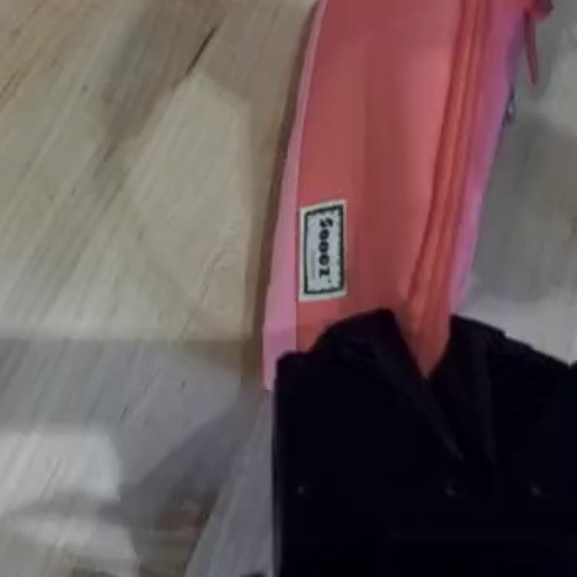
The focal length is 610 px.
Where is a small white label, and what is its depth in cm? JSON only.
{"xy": [321, 216], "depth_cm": 21.9}
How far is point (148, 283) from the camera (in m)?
0.251
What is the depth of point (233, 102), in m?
0.280
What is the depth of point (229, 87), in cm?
28.1
